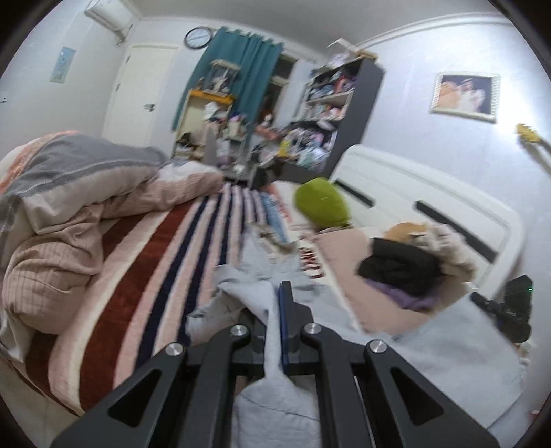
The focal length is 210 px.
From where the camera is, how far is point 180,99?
2.344 m

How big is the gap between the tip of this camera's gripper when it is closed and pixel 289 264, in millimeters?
627

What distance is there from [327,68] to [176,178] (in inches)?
88.24

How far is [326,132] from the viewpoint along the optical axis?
2054 millimetres

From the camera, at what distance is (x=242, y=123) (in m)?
2.665

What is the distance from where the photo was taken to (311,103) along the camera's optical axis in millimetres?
2297

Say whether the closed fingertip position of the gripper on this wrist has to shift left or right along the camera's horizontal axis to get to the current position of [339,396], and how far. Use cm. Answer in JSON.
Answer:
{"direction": "right", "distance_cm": 1.8}

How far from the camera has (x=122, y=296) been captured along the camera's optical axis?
37.8cm

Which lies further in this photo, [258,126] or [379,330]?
[258,126]

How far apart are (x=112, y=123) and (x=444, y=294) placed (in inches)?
158.61

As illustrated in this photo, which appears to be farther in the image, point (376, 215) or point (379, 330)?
point (376, 215)

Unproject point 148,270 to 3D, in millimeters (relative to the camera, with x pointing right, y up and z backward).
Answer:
(-339, -102, -491)

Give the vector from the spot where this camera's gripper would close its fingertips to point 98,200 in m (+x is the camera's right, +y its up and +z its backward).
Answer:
(-0.451, 0.116, -0.267)

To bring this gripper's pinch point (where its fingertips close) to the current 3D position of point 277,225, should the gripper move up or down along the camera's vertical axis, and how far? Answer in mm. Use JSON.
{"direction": "up", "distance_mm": 71}

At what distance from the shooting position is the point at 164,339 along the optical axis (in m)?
0.344

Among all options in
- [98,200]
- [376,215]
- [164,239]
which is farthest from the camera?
[376,215]

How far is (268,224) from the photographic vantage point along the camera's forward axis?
1083 mm

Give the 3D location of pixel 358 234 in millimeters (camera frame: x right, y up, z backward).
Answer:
(417, -8, -992)

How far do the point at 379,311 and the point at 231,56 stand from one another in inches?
129.67

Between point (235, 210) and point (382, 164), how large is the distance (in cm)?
98.2

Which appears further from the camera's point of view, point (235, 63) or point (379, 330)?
point (235, 63)

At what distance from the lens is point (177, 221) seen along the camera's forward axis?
0.780 metres

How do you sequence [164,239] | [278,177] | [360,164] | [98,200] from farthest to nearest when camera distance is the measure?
[278,177], [360,164], [164,239], [98,200]

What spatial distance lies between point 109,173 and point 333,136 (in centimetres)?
170.2

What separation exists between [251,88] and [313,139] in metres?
1.269

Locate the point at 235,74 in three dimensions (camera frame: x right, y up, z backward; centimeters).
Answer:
(-53.3, 217.0, -226.8)

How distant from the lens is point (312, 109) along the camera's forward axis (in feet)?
7.477
